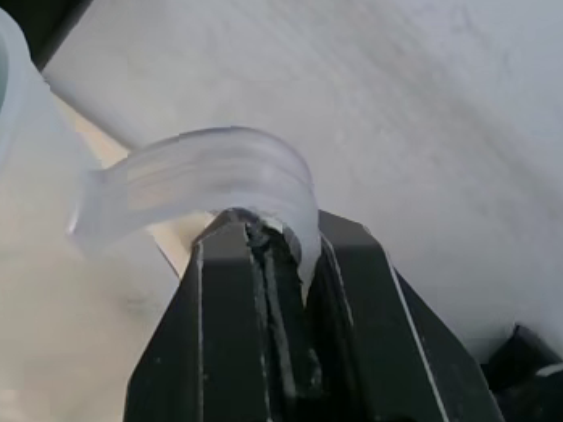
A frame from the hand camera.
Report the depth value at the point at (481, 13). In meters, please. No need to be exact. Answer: 0.63 m
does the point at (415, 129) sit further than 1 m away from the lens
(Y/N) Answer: N
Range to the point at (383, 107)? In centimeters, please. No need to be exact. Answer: 67 cm
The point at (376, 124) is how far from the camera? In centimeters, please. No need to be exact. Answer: 68 cm
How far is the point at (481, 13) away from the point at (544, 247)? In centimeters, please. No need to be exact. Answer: 29 cm
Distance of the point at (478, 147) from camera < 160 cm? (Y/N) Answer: Y
